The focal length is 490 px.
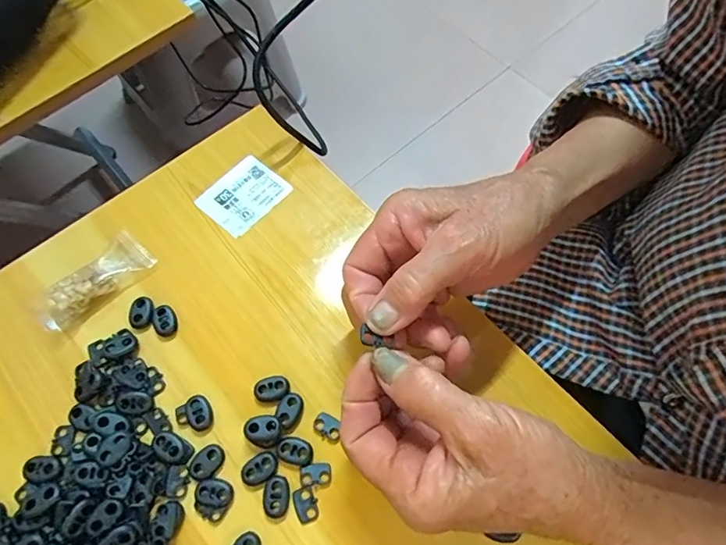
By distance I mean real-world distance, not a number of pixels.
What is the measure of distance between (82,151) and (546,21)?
1.601 m

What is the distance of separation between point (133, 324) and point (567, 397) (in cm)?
28.7

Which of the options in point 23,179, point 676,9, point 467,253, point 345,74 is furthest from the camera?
point 345,74

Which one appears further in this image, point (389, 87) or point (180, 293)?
point (389, 87)

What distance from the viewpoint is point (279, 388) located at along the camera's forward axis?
0.305 meters

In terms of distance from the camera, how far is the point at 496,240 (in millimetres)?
238

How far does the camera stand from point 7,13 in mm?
410

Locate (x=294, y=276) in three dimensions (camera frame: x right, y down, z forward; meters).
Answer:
(-0.048, 0.002, 0.344)

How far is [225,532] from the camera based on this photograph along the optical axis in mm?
274

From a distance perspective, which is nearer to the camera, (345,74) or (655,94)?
(655,94)

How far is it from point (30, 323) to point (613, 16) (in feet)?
6.961

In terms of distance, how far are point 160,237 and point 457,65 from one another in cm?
154.7

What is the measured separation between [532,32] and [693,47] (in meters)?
1.655

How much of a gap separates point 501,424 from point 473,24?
1717 millimetres

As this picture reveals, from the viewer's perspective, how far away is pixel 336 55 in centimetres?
135.3

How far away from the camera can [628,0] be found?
5.864 feet

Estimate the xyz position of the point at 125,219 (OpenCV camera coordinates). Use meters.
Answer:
(-0.174, -0.038, 0.354)

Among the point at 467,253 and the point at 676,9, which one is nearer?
the point at 467,253

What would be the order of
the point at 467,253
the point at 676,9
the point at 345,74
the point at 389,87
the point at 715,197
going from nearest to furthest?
the point at 467,253, the point at 715,197, the point at 676,9, the point at 345,74, the point at 389,87

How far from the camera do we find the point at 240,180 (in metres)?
0.374

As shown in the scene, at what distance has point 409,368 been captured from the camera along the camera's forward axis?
230 millimetres

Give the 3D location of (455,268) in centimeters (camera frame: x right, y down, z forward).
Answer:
(4.5, -0.2, 23.4)

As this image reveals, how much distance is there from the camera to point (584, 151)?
293mm
